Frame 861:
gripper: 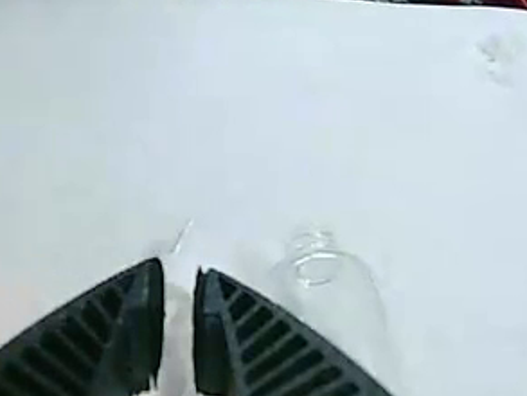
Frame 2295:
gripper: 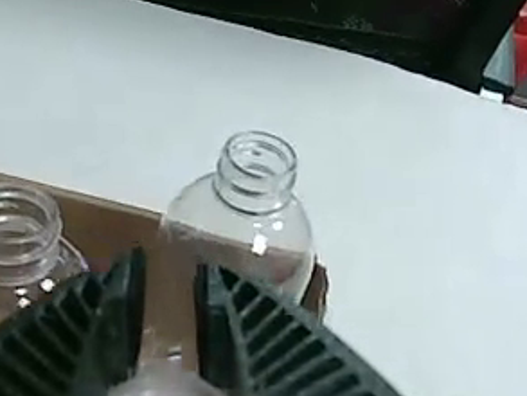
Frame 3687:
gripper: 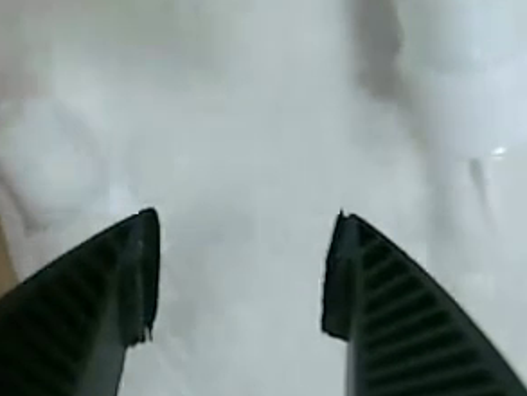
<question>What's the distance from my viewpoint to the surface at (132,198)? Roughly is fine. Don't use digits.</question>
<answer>One hundred seventy-nine millimetres</answer>
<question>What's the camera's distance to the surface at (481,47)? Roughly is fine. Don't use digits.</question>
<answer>One hundred fifty-one millimetres</answer>
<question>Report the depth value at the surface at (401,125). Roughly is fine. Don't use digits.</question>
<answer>One hundred seventy millimetres</answer>
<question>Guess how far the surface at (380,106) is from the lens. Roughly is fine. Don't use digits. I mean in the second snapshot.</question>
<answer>Four hundred twenty millimetres</answer>
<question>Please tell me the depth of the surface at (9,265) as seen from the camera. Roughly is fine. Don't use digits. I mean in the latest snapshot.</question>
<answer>One hundred eighty-seven millimetres</answer>
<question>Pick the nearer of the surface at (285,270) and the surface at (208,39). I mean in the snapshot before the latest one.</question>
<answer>The surface at (285,270)</answer>
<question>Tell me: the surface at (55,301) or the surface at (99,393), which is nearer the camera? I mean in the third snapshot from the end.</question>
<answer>The surface at (99,393)</answer>
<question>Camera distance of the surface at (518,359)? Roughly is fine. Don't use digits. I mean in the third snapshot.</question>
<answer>Two hundred millimetres</answer>
